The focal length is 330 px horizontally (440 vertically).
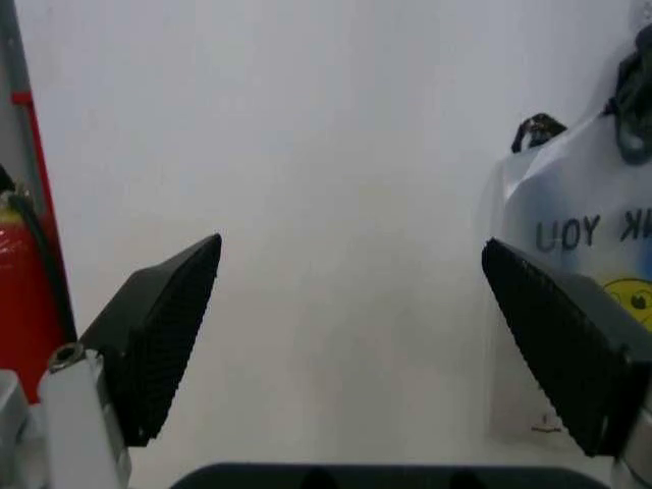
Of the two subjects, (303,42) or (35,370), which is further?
(35,370)

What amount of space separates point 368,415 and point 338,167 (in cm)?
30.0

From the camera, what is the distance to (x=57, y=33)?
1.421ft

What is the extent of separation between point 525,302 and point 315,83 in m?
0.371

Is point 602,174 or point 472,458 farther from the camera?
point 472,458

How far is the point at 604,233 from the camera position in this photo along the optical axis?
1.371 feet

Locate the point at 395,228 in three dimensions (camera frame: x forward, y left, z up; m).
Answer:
(0.458, -0.099, 0.018)

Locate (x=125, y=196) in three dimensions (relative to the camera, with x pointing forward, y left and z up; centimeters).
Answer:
(48.0, 28.9, 5.5)

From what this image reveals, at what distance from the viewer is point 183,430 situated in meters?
0.572

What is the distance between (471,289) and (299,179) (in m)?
0.269

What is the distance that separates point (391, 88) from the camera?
1.370 ft

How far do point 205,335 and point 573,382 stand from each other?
0.509 meters

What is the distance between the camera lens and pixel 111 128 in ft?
1.503

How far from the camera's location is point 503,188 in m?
0.428

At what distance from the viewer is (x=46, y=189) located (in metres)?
0.502

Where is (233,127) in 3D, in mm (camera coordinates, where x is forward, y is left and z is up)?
(444, 121, 119)

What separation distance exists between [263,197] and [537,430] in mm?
491

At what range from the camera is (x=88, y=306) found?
530mm

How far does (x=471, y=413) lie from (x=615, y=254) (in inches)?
9.94

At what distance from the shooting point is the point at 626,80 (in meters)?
0.387
